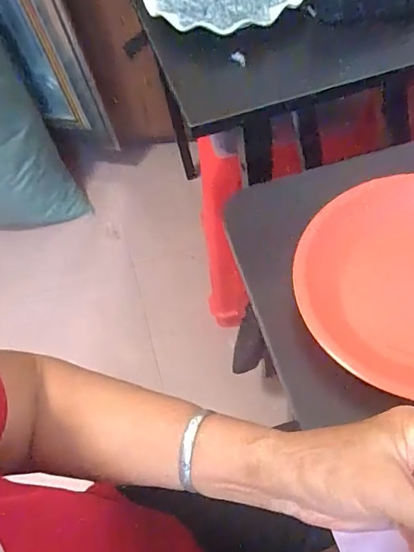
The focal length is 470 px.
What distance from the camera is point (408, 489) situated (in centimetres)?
20.8

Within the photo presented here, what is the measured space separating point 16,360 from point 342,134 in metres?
0.469

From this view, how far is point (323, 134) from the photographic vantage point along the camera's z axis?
612 mm

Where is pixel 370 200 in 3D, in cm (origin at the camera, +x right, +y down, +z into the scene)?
(13.6, -5.9, 38.0)

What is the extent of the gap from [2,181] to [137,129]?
46.4cm

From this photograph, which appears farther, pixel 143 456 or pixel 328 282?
pixel 328 282

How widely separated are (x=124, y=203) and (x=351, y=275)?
1.292 meters

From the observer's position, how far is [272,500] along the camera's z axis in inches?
10.14

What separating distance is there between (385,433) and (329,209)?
0.196 metres

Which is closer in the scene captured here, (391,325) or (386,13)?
(391,325)

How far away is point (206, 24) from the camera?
0.549 metres

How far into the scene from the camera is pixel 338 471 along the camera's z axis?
0.739 ft

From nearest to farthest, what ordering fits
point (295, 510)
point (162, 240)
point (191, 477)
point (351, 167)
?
point (295, 510), point (191, 477), point (351, 167), point (162, 240)

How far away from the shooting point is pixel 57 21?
1392mm

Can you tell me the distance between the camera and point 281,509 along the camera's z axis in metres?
0.255

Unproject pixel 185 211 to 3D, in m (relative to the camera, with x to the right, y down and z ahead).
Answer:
(-0.048, -0.179, 1.497)

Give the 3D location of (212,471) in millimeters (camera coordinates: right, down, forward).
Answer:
(4, 122, 275)

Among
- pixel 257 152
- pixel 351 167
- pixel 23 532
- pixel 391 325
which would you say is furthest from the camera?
pixel 257 152

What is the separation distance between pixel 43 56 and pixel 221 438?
4.582 feet

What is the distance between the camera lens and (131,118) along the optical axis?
5.389 ft

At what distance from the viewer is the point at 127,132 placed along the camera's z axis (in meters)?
1.661

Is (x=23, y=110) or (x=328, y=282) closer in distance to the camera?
(x=328, y=282)

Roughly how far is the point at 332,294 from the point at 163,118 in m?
1.389
